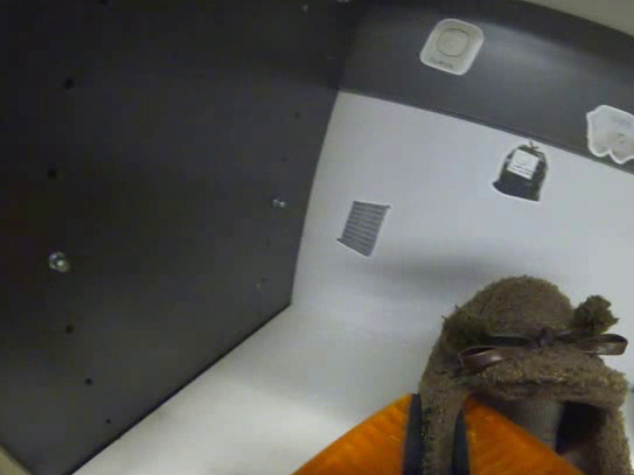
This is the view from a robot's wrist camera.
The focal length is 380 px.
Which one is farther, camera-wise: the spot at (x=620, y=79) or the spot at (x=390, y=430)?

spot at (x=620, y=79)

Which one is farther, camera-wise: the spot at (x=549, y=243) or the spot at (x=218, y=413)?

spot at (x=549, y=243)

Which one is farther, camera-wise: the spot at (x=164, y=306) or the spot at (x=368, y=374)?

spot at (x=368, y=374)

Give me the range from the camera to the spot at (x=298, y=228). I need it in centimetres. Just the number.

28.9

